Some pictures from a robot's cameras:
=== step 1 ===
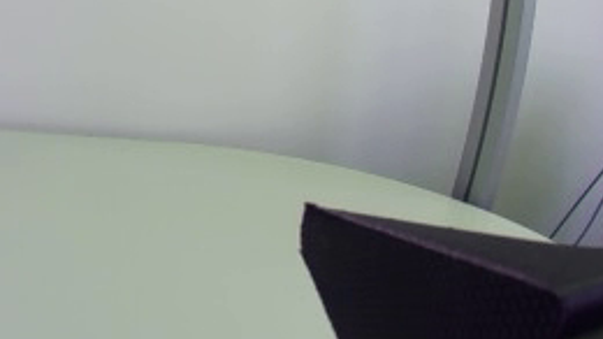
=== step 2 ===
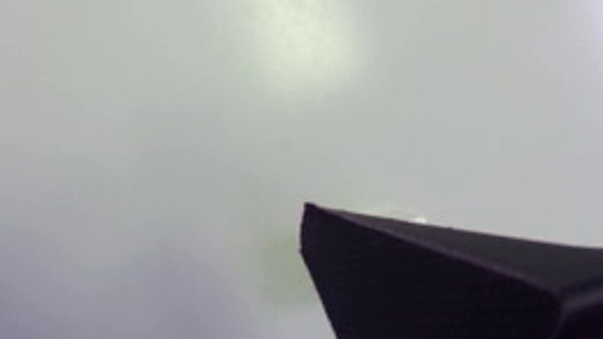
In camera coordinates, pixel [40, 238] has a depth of 18.2 cm.
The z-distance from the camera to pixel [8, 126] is 17.5 cm.
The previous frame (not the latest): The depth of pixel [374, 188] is 73.0 cm.
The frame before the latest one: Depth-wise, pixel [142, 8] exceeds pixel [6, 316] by 38.8 cm.
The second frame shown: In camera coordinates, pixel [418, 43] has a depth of 21.4 cm.
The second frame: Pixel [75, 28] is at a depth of 17.9 cm.
